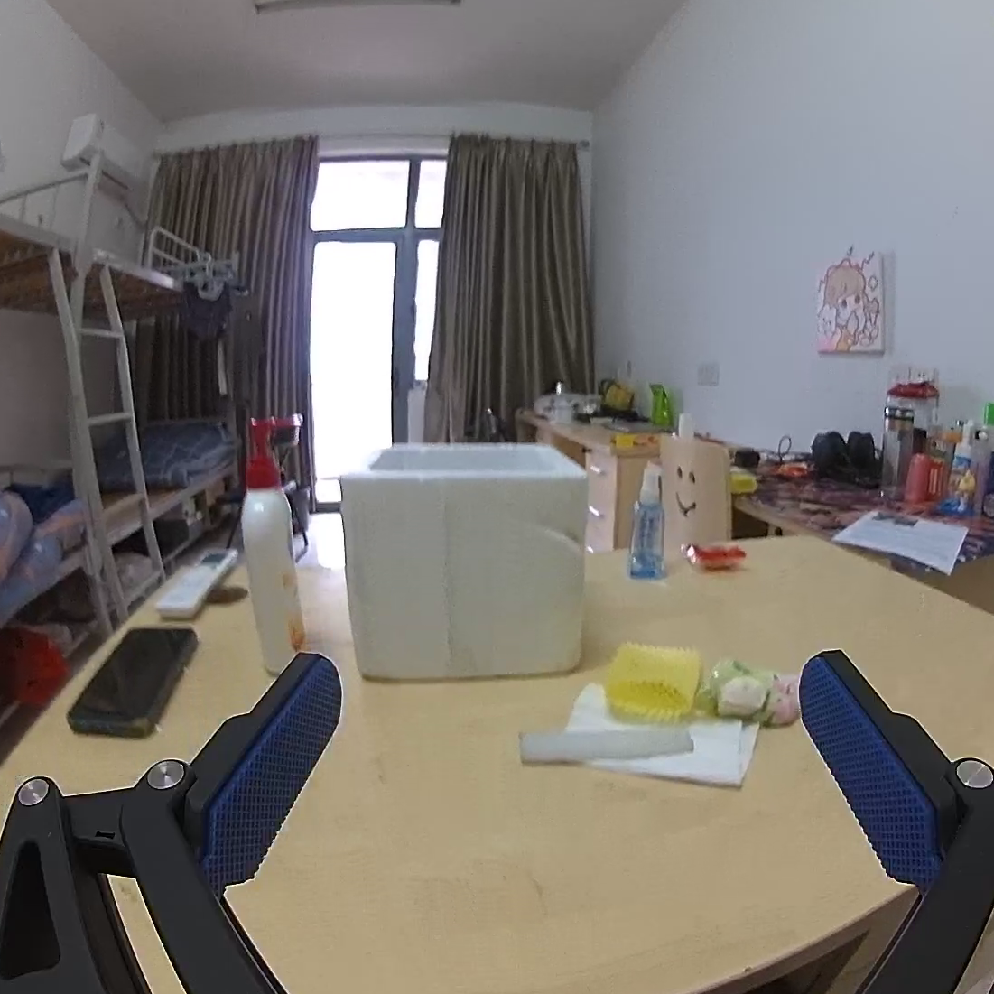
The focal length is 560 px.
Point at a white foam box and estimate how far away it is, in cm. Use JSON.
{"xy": [461, 539], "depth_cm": 38.6}
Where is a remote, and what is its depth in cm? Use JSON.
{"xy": [185, 596], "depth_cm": 47.0}
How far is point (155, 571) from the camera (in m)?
1.688
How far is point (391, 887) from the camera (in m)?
0.208
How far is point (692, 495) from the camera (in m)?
1.285
